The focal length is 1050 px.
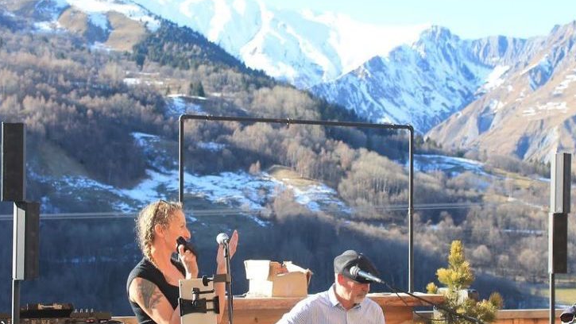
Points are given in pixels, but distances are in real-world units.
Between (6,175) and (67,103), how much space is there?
116 feet

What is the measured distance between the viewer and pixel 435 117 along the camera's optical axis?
156 ft

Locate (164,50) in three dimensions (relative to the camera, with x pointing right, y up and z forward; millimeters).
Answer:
(-5126, 4646, 43962)

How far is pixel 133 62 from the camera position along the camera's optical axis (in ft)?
144

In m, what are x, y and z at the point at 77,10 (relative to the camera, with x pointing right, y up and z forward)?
(-9.27, 6.66, 46.54)

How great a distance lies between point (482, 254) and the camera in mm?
38082

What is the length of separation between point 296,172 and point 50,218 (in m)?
9.37

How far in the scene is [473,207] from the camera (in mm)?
39040

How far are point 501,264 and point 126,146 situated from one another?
14.1m

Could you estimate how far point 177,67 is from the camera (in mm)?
42917

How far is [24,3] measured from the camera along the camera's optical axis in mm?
45678

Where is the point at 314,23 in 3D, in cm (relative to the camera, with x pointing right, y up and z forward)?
(123, 651, 4958)

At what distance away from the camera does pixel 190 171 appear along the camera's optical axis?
3652cm

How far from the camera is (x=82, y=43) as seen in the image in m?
44.8

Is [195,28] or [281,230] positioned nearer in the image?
[281,230]

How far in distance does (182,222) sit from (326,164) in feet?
106

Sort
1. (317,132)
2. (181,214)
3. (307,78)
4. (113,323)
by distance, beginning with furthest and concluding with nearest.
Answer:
(307,78) → (317,132) → (113,323) → (181,214)

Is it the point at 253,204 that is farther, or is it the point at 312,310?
the point at 253,204

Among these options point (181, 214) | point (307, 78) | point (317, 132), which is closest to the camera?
point (181, 214)

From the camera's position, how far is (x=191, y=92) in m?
42.6

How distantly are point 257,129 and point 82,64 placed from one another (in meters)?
8.65

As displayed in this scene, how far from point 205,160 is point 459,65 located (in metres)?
18.5
